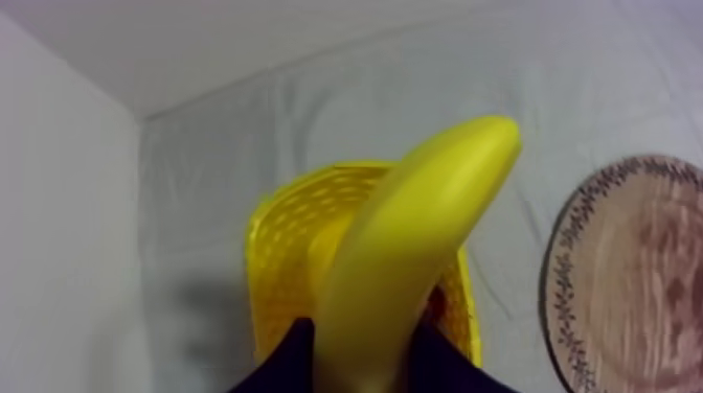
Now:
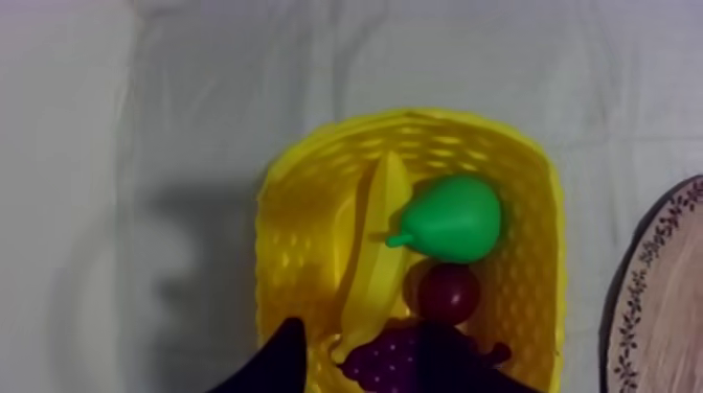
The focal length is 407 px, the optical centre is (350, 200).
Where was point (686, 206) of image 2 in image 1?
[599, 193]
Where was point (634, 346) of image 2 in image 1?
[573, 318]
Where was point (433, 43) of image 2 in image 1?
[366, 112]
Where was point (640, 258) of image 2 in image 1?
[561, 244]
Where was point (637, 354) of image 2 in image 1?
[578, 325]
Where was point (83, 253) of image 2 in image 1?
[121, 307]
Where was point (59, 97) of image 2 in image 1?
[92, 188]
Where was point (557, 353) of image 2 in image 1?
[476, 319]
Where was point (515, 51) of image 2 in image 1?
[429, 105]
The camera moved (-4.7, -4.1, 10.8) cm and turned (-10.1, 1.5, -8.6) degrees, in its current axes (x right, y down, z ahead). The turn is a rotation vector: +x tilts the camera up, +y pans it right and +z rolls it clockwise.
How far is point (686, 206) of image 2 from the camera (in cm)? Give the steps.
Same point in image 1: (599, 193)
Lens distortion: too large to triangulate
Depth by eye ~ 28.5 cm
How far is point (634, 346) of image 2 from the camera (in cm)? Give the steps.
Same point in image 1: (573, 318)
Lens distortion: too large to triangulate
Depth by eye ~ 27.9 cm
